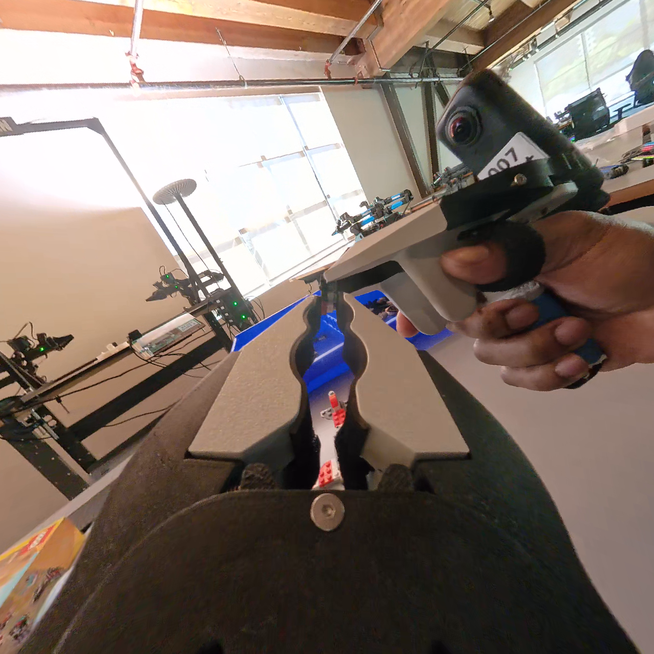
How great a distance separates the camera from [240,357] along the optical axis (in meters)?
0.092

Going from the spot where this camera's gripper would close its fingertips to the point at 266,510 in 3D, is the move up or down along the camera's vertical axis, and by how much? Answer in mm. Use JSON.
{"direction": "down", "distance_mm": 50}

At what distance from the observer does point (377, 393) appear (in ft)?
0.258

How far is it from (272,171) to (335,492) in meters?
3.917

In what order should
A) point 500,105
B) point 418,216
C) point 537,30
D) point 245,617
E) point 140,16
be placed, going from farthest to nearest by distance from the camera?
1. point 537,30
2. point 140,16
3. point 500,105
4. point 418,216
5. point 245,617

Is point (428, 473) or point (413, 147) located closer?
point (428, 473)

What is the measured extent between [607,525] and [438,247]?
190 millimetres

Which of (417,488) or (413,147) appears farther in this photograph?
(413,147)

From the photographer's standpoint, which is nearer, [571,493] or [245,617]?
[245,617]

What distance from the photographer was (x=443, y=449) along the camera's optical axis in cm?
6.5

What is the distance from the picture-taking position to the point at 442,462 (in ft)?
0.205

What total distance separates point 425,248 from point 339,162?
4637 mm

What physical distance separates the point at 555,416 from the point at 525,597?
0.253m

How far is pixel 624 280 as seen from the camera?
0.430ft

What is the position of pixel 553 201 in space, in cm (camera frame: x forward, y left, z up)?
(14.8, -12.2, 6.8)

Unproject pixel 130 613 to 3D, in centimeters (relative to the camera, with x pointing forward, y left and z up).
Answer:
(4.0, 2.8, -4.1)

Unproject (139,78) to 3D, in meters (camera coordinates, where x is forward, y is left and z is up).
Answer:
(2.312, 1.577, 2.093)

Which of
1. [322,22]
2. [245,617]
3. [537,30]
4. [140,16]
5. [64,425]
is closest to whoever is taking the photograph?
[245,617]

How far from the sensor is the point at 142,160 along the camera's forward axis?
2.493m

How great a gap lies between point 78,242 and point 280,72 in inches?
124.00

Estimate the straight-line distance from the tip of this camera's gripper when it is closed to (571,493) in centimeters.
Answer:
20.6

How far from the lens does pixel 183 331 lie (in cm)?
141.7

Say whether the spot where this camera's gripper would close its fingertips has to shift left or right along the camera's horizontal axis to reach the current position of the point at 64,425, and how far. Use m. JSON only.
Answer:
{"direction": "left", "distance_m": 1.634}

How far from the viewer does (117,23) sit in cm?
225.0

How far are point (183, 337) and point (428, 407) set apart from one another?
1.514m

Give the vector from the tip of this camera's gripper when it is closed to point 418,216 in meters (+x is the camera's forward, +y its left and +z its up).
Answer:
(-0.020, -0.044, 0.037)

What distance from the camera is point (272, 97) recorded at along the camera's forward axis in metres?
3.430
